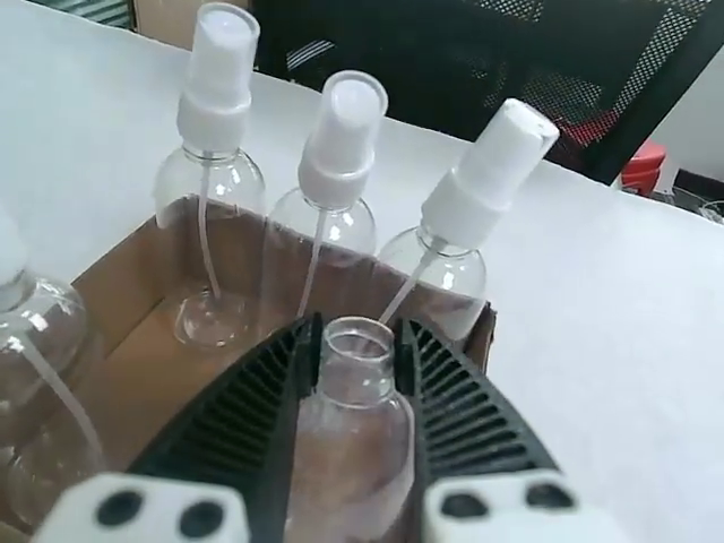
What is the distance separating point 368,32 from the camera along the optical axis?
51.4 cm

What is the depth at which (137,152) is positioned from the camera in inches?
13.29

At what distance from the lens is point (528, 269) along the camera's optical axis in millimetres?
332

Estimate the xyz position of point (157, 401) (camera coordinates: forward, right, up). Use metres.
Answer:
(0.214, -0.090, -0.054)

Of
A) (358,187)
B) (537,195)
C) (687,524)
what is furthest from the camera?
(537,195)

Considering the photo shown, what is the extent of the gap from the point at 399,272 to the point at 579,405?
0.148 metres

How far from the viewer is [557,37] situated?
17.38 inches

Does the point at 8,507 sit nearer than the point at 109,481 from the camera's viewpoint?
No

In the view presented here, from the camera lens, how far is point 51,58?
0.401 m

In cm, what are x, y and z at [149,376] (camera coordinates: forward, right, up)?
(22.1, -9.6, -4.5)

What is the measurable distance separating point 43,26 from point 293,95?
0.224 metres

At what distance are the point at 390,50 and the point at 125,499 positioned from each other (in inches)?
20.29

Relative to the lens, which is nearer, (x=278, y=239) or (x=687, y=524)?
(x=278, y=239)

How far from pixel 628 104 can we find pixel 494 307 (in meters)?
0.271

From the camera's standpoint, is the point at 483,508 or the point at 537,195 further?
the point at 537,195

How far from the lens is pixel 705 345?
1.026 feet

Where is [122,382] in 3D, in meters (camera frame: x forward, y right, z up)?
(0.216, -0.105, -0.047)

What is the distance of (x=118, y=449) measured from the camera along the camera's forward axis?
196 mm

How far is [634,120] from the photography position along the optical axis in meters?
0.450

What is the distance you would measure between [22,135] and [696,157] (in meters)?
1.503

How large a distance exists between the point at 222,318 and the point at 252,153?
0.163 m

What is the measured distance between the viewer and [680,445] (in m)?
0.256

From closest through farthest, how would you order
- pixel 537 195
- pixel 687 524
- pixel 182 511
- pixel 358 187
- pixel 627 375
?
pixel 182 511
pixel 358 187
pixel 687 524
pixel 627 375
pixel 537 195
